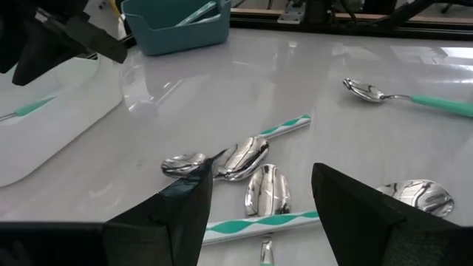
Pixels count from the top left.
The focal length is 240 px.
**Question:** Am I, at my fingertips, closer than 20 inches to the silver spoon near x=365, y=91?
**Answer:** yes

